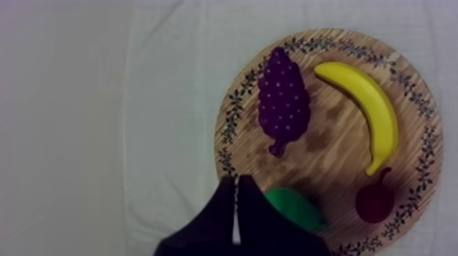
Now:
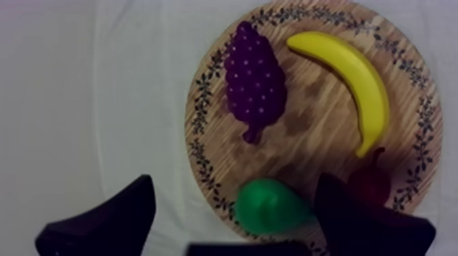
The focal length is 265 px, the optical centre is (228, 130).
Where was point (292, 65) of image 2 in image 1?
[317, 89]
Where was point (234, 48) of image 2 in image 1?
[268, 71]
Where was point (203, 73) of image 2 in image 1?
[236, 89]
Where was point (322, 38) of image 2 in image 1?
[345, 69]
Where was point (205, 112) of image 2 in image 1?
[235, 125]
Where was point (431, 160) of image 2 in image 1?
[430, 181]
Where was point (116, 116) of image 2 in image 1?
[147, 119]
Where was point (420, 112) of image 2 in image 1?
[424, 139]
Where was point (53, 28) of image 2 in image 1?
[92, 30]
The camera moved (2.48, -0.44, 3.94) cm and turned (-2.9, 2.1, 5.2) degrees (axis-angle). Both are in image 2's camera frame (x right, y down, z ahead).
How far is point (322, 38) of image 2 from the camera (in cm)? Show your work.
Same point in image 1: (345, 69)
Lens distortion: too large to triangulate
Depth ≈ 25.4 cm
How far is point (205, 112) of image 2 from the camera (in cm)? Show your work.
Same point in image 1: (235, 125)
Lens distortion: small
Without the rotation = (235, 125) rotated by (2.9, -2.1, -5.2) degrees = (224, 111)
Shift in x = 224 − 205 = 19 px
Pixels from centre = 224 − 228 = -4 px
Depth = (focal length × move right − pixels from centre × move ahead) / shift = (265 × 2.48 − (-4) × 3.94) / 19 = (657.2 − (-15.76)) / 19 = 672.96 / 19 = 35.4 cm
